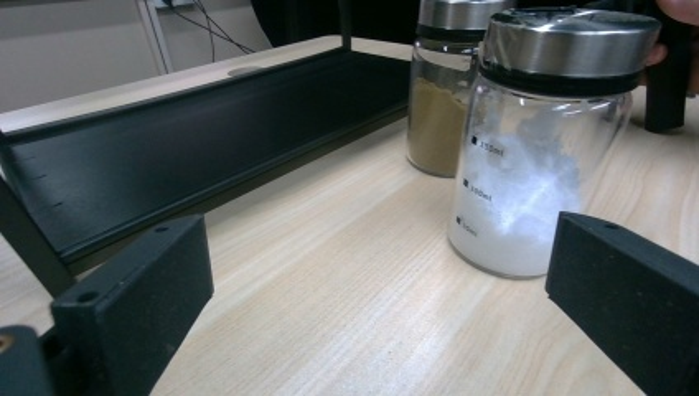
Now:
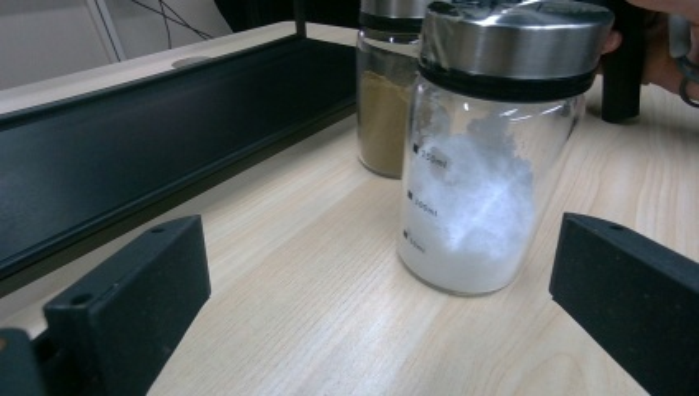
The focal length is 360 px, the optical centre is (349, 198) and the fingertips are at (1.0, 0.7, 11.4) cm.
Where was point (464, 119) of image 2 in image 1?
[513, 120]
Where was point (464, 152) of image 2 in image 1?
[514, 148]
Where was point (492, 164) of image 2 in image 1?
[539, 160]
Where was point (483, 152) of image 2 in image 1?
[531, 150]
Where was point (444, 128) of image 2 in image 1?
[495, 128]
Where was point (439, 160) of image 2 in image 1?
[496, 149]
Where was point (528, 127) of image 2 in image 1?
[576, 125]
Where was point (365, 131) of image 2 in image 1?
[415, 132]
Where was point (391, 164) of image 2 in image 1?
[439, 162]
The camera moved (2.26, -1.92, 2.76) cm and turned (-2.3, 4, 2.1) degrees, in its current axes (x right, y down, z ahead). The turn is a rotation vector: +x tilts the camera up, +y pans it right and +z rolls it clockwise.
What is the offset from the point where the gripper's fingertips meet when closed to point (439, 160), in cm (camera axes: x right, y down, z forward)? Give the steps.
In image 1: (496, 149)
Lens distortion: small
With the camera's turn undone = (496, 149) rotated by (2.3, -4, -2.1) degrees = (466, 131)
Shift in y = 131 - 160 = -29 px
Pixels from centre = 131 - 198 = -67 px
Depth = (focal length × move down - pixels from centre × move ahead) / shift = (360 × (-1.92) - (-67) × 2.76) / (-29) = (-691.2 - (-184.92)) / (-29) = -506.28 / (-29) = 17.5 cm
Right of the camera = (x - centre x) × depth / focal length = (439 - 349) × 17.5 / 360 = 4.4 cm
Down from the camera = (y - centre y) × depth / focal length = (160 - 198) × 17.5 / 360 = -1.8 cm
From the fingertips = (right, down, depth) - fingertips = (4.4, -1.8, 17.5) - (1.0, 0.7, 11.4) = (3.4, -2.5, 6.1) cm
Between the fingers? no
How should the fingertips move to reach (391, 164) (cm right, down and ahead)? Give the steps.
In image 1: (439, 162)
Lens distortion: small
With the camera's turn undone = (439, 162) rotated by (2.3, -4, -2.1) degrees = (411, 145)
Shift in x = 411 - 391 = 20 px
Pixels from centre = 411 - 349 = 62 px
Depth = (focal length × move right - pixels from centre × move ahead) / shift = (360 × 2.26 - 62 × 2.76) / 20 = (813.6 - 171.12) / 20 = 642.48 / 20 = 32.1 cm
Right of the camera = (x - centre x) × depth / focal length = (391 - 349) × 32.1 / 360 = 3.7 cm
Down from the camera = (y - centre y) × depth / focal length = (164 - 198) × 32.1 / 360 = -3.0 cm
From the fingertips = (right, down, depth) - fingertips = (3.7, -3.0, 32.1) - (1.0, 0.7, 11.4) = (2.7, -3.7, 20.7) cm
Between the fingers? no
